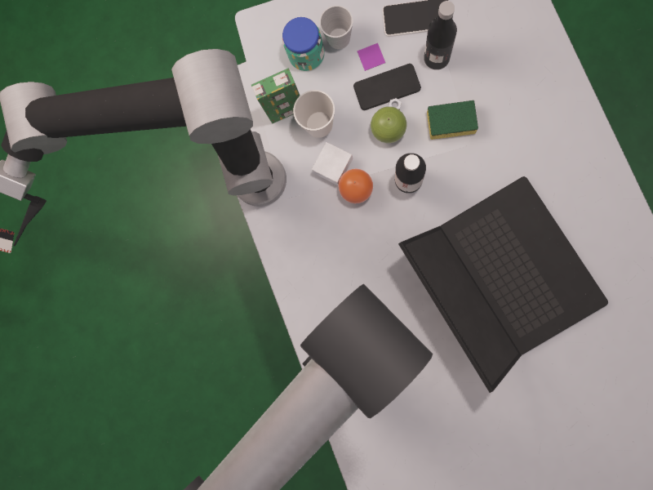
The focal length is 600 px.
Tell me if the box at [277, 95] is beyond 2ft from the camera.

Yes

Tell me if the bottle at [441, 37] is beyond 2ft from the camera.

Yes

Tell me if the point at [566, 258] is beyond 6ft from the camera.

No

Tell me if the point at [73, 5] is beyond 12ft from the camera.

No

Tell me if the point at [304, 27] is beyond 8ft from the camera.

No

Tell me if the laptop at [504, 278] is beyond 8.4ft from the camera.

No

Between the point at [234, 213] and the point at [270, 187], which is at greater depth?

The point at [234, 213]

